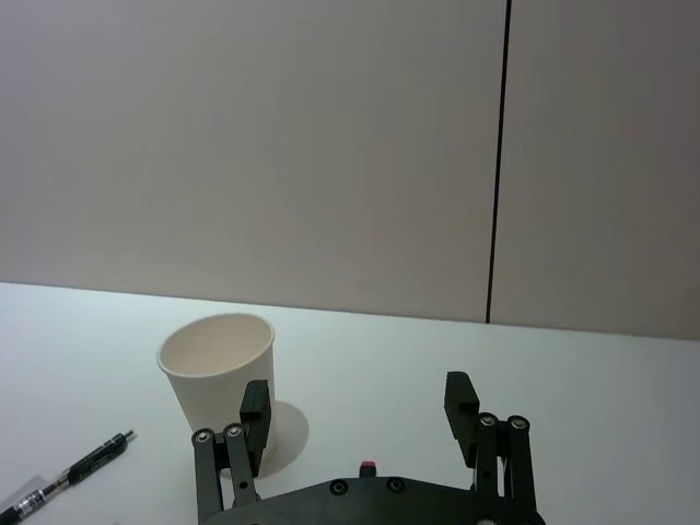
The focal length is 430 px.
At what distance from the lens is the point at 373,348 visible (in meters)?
0.504

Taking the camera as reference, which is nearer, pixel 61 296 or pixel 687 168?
pixel 687 168

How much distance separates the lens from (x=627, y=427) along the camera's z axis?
0.378 metres

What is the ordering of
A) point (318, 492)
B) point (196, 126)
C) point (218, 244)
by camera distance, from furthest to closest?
point (218, 244)
point (196, 126)
point (318, 492)

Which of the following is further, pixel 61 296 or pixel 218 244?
pixel 61 296

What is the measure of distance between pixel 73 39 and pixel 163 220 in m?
0.235

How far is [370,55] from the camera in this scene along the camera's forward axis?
1.423 ft

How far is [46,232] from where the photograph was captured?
2.168 feet

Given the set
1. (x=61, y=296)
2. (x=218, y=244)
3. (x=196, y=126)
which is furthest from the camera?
(x=61, y=296)

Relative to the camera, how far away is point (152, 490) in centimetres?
35.1

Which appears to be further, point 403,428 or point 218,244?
point 218,244

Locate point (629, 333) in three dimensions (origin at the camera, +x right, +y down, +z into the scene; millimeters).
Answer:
(320, 79, 485)

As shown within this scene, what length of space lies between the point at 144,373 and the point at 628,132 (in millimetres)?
562

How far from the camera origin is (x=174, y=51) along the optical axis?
0.486 meters

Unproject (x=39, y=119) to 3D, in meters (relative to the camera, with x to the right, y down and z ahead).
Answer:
(-0.409, -0.191, 0.567)

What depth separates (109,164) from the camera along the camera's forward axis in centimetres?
57.6

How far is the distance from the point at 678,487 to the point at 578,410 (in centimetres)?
8.7

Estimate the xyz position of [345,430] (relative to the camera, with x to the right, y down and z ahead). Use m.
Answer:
(-0.002, 0.154, 0.396)

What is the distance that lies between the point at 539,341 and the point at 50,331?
0.633m

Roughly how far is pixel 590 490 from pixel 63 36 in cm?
71.0

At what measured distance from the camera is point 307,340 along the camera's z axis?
52.7 centimetres

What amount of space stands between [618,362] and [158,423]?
1.555 feet

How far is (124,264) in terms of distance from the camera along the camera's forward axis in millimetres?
652
